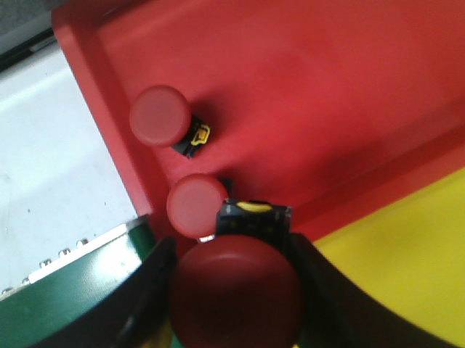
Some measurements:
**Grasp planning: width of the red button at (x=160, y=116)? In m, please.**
0.038 m

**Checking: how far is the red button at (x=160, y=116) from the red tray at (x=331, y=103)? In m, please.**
0.141 m

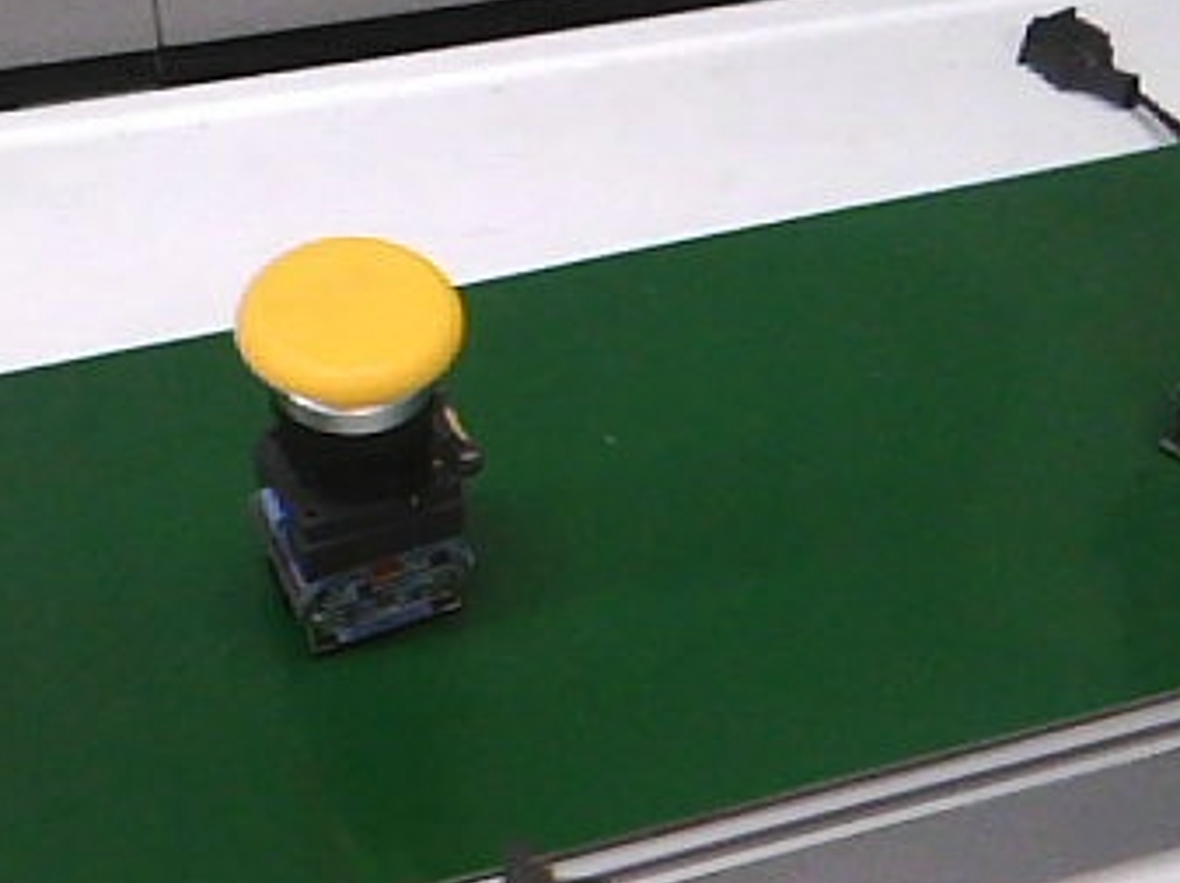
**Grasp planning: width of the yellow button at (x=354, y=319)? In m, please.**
0.036 m

